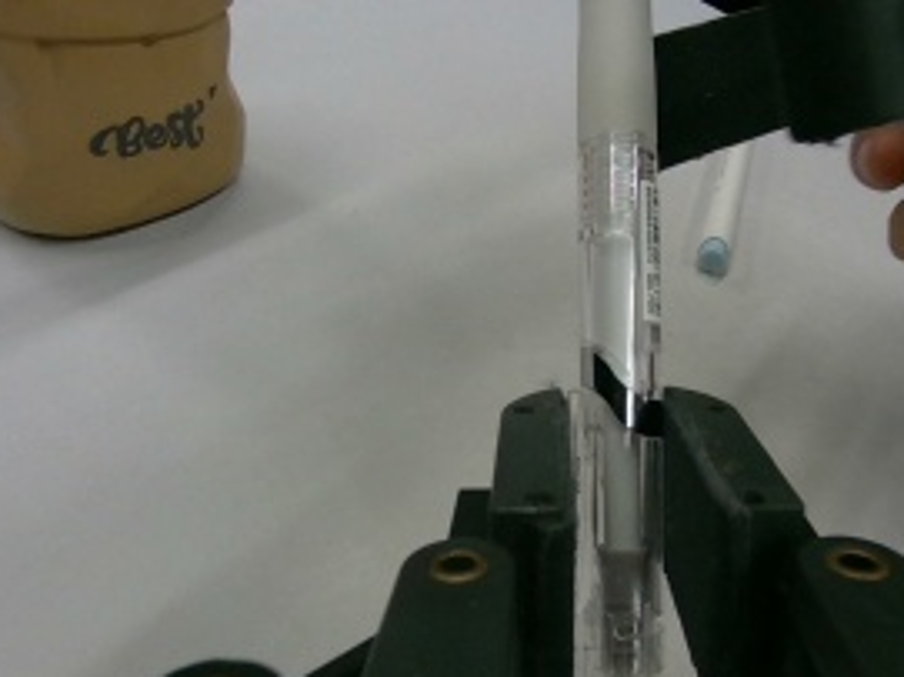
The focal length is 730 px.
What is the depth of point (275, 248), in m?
0.232
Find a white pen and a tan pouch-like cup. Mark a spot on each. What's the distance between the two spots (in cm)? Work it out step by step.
White pen: pixel (618, 238), depth: about 8.7 cm
Tan pouch-like cup: pixel (78, 101), depth: about 18.4 cm
Offset in the image plane: about 14.2 cm
Depth offset = 18.4 - 8.7 = 9.7 cm
Total distance = sqrt(offset in the image plane^2 + depth offset^2) = sqrt(14.2^2 + 9.7^2) = 17.2 cm
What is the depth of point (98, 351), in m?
0.190
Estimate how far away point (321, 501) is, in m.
0.177
